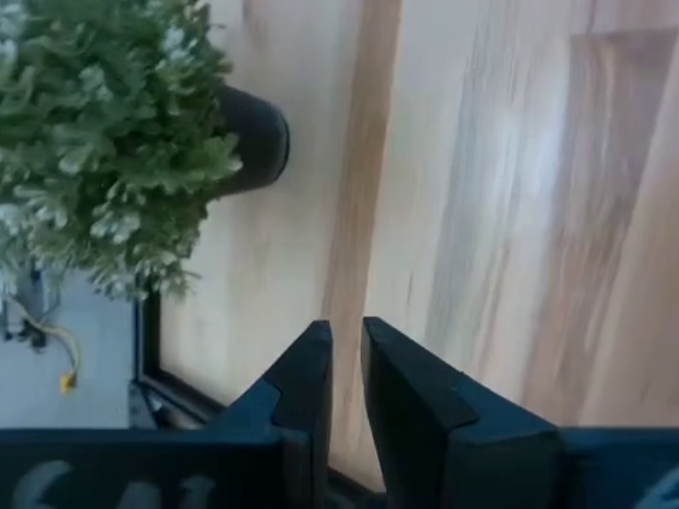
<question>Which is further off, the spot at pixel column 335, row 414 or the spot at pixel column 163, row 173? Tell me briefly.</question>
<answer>The spot at pixel column 335, row 414 is further.</answer>
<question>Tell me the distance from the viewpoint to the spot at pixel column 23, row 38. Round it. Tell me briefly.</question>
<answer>16 centimeters, roughly.</answer>
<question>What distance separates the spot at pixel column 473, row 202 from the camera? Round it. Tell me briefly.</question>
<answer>Close to 26 centimeters.</answer>
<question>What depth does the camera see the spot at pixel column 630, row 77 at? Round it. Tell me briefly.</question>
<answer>I'd estimate 22 centimeters.</answer>
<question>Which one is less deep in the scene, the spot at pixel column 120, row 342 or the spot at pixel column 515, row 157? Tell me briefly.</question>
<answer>The spot at pixel column 515, row 157 is closest.</answer>
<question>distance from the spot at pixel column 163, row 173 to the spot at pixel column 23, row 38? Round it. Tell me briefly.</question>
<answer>Best guess: 7 centimeters.</answer>
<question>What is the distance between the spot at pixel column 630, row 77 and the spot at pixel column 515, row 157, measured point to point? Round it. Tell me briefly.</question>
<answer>Around 6 centimeters, point to point.</answer>
